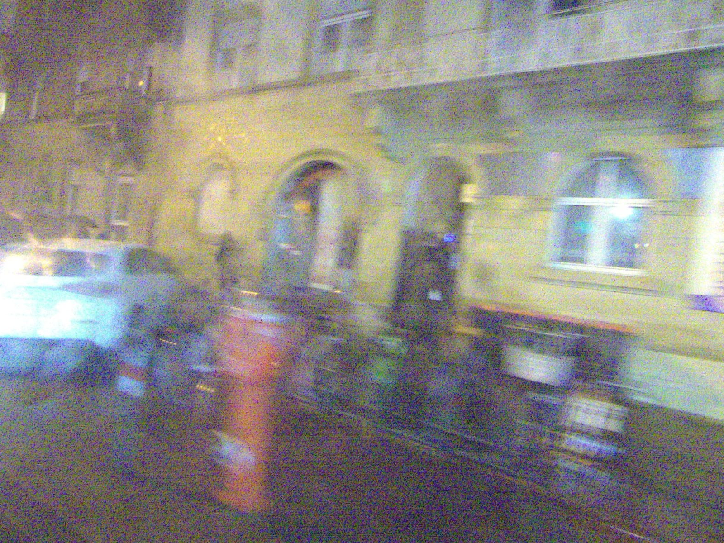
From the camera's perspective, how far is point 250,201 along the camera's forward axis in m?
11.1

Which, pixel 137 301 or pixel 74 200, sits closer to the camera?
pixel 137 301

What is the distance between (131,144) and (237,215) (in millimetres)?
4762

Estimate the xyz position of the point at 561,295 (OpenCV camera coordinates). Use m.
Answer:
(3.22, 0.37, 7.25)

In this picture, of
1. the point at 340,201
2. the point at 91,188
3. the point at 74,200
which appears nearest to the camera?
the point at 340,201

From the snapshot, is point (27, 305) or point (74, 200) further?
point (74, 200)

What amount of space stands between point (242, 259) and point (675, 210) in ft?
25.4

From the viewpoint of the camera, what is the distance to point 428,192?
9861 mm

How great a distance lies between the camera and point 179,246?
1247cm

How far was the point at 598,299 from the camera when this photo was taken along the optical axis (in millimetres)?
6937

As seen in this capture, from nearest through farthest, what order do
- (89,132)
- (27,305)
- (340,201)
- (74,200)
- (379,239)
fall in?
(27,305), (379,239), (340,201), (89,132), (74,200)

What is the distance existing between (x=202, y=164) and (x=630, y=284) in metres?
10.4

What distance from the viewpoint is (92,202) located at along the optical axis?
15153 mm

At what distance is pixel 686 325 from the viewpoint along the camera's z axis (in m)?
6.38

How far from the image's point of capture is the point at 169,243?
12679 millimetres

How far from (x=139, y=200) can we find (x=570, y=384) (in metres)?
13.2

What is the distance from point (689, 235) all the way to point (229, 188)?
9.94 m

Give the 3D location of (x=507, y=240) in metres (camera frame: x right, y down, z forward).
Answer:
(2.51, -0.51, 7.76)

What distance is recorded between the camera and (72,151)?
637 inches

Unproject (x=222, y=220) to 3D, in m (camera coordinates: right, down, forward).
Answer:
(-3.74, -1.32, 11.94)

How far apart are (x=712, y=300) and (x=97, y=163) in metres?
16.3

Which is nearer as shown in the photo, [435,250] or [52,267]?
[52,267]

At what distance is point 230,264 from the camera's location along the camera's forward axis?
9.76m
